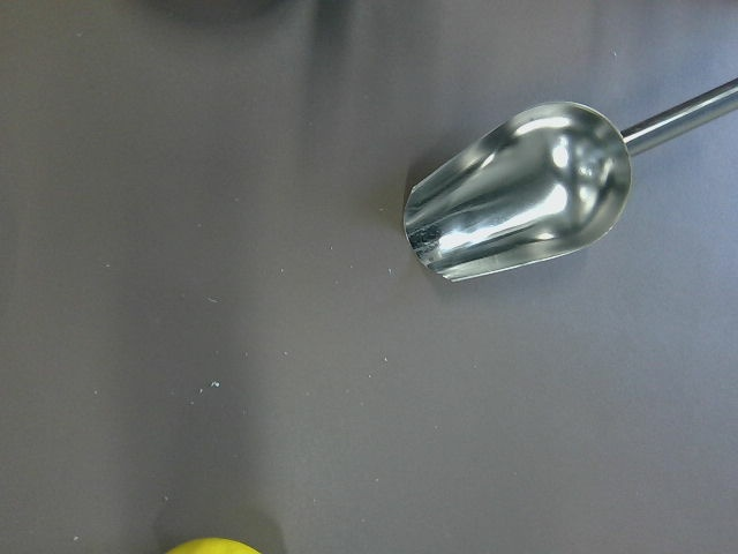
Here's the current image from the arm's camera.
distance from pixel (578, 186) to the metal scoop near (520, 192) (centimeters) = 3.7
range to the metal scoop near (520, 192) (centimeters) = 35.3
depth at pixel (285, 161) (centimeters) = 36.7
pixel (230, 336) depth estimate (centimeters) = 36.9
